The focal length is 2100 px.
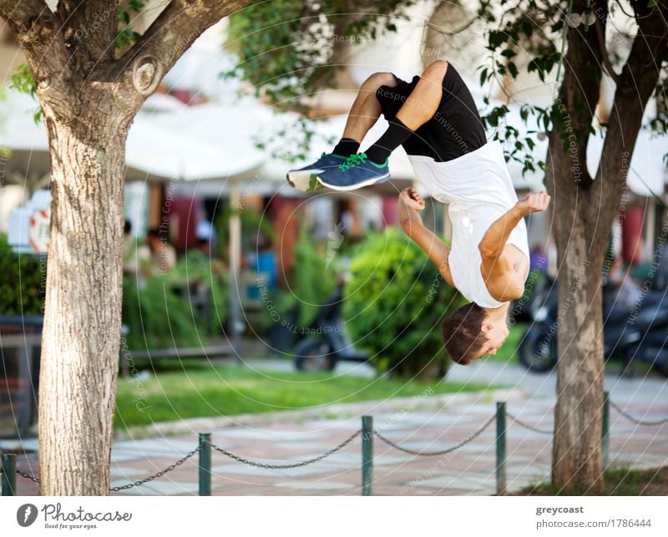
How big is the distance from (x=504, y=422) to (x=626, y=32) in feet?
13.7

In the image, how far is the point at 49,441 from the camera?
36.1 ft

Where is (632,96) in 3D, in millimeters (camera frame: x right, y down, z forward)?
(2086, -1202, 14648)

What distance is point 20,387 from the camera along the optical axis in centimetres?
1780

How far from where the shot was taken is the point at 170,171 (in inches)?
974

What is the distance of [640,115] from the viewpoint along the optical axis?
14.7 m

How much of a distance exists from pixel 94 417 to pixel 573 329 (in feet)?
16.3

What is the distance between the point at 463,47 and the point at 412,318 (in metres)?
7.09

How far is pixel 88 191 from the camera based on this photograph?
1101 centimetres

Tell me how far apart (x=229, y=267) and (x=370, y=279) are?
24.5 ft

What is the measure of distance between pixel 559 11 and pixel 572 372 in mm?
2631

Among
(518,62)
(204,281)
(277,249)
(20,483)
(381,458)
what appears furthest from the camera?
(277,249)

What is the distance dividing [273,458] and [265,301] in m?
12.2

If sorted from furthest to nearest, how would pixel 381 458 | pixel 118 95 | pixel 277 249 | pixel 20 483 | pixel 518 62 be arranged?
pixel 277 249 → pixel 518 62 → pixel 381 458 → pixel 20 483 → pixel 118 95

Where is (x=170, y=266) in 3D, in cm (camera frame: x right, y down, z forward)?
(-219, -2, 2809)

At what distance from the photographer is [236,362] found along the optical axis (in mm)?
29219

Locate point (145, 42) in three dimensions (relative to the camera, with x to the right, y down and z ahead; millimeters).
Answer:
(-992, -1192, 11047)

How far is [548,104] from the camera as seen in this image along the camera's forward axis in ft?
52.2

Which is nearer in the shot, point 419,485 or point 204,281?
point 419,485

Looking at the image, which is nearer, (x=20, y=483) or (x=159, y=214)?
(x=20, y=483)

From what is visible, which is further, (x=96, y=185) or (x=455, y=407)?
(x=455, y=407)

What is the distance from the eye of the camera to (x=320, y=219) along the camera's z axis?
51.5m

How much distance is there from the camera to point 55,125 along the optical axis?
11.0 m
